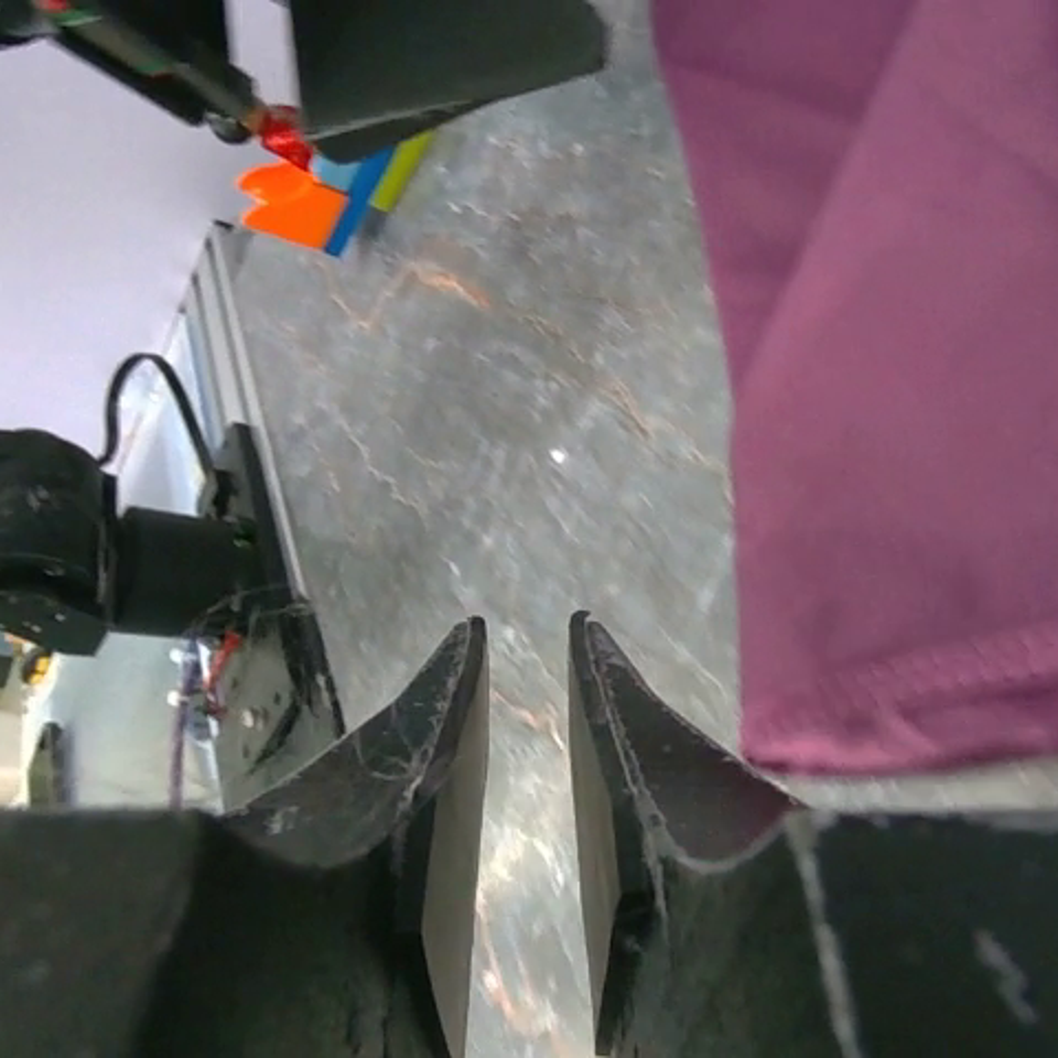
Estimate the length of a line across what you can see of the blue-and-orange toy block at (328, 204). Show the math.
True size ≈ 7.3 cm
Opposite edges: (241, 221), (403, 190)
Size in the image = √((403 - 241)² + (221 - 190)²) = 165 px
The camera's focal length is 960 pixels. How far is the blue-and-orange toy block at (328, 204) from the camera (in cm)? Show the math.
Distance from the camera = focal length · true size / size in the image = 960 · 7.3 / 165 = 42.5 cm
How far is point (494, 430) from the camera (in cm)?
33.4
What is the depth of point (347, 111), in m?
0.23
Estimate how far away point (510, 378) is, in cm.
33.2
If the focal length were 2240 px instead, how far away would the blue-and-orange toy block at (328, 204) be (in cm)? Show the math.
Distance from the camera = focal length · true size / size in the image = 2240 · 7.3 / 165 = 99.1 cm
